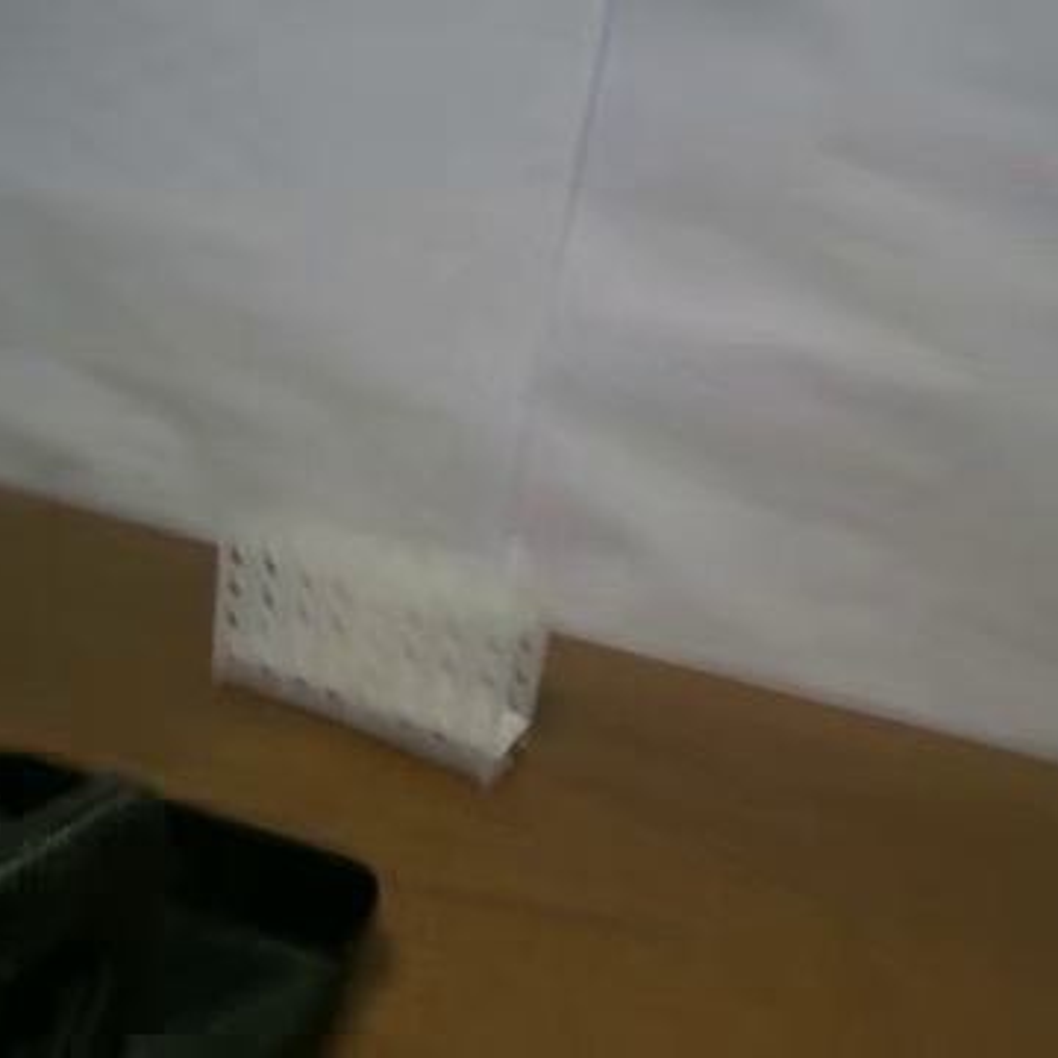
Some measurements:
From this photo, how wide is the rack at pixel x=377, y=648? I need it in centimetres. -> 10.6
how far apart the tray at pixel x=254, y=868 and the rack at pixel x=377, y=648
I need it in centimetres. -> 15.2
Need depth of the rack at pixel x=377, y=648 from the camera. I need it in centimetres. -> 50.2
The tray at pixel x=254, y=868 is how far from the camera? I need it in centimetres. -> 36.8
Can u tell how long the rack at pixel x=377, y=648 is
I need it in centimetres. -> 18.0
